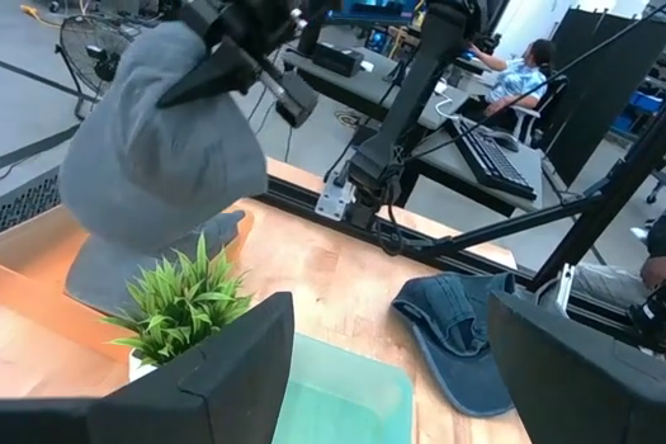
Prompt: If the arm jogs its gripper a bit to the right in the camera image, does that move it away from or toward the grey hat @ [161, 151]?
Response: away from

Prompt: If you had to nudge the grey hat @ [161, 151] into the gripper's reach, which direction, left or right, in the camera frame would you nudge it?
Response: right

